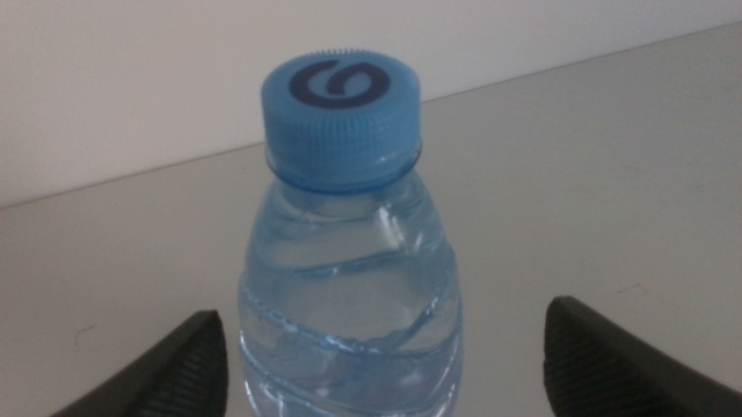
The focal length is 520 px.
The depth at the blue cap is 357 mm.
Compared with the jaws, the blue cap is off to the left.
